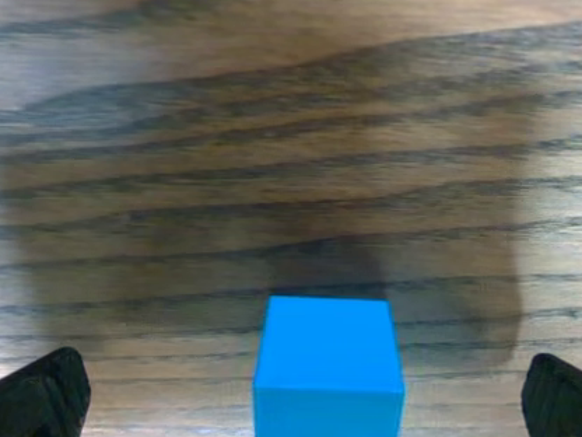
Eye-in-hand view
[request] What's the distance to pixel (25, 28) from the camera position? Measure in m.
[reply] 0.078
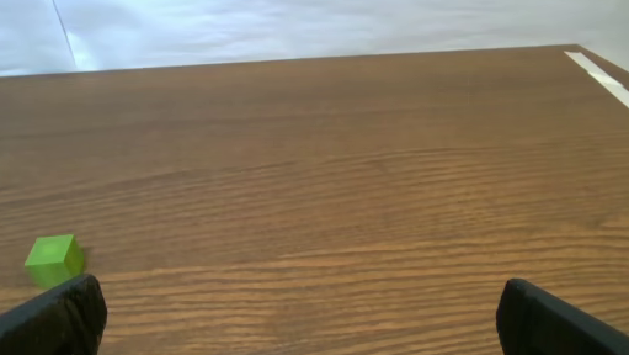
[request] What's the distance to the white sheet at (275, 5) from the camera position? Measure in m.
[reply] 0.557
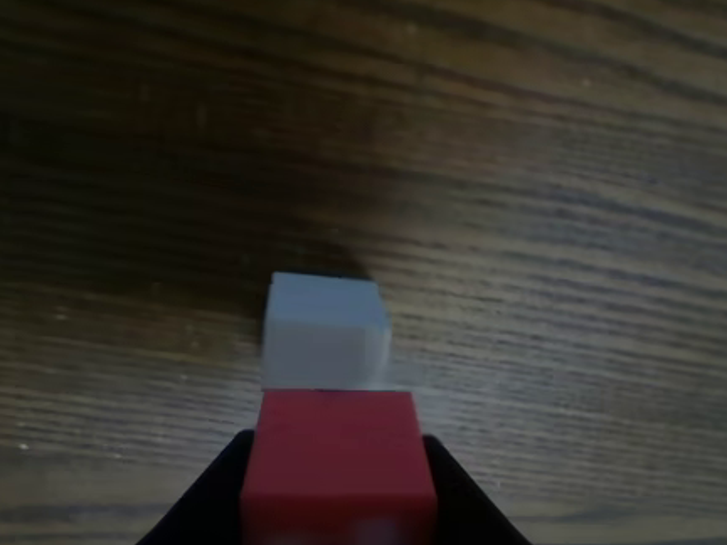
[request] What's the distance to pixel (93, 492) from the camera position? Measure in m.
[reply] 0.149
